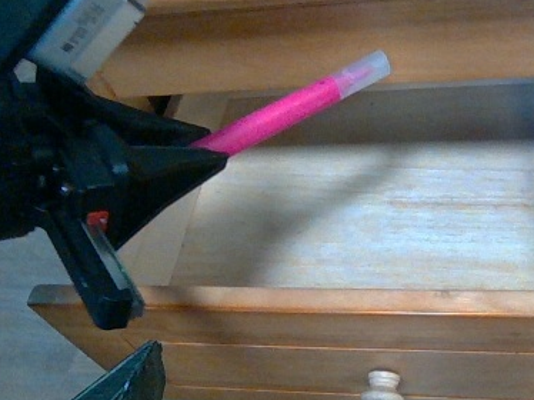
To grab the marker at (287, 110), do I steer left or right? Going by the photo, left.
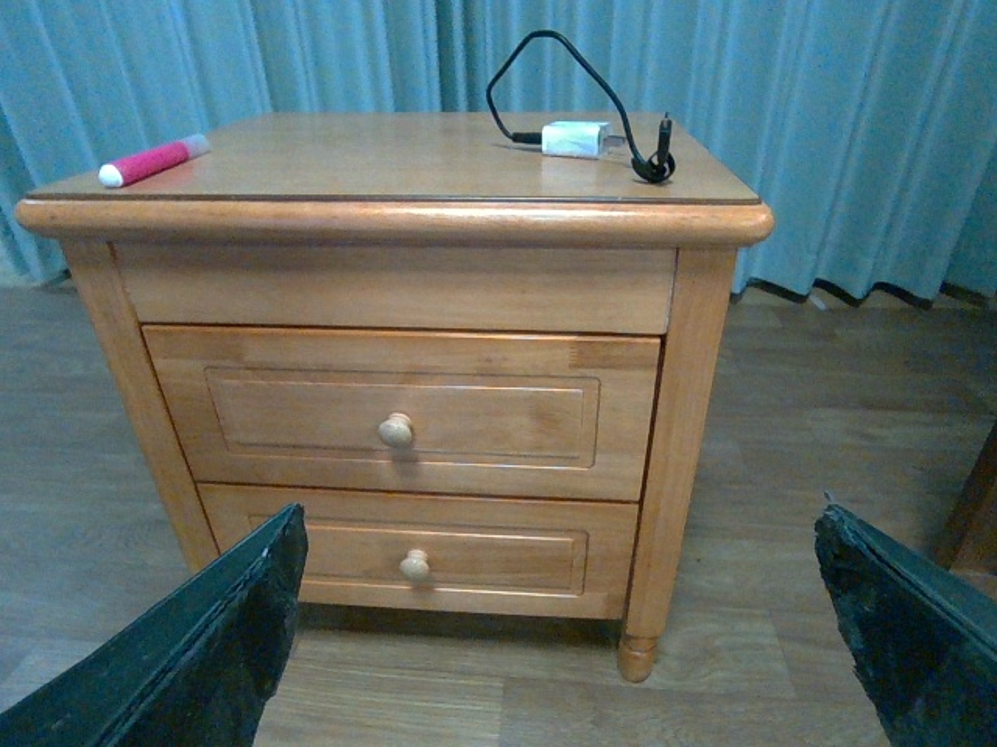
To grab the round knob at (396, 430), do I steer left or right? Going by the photo, left.
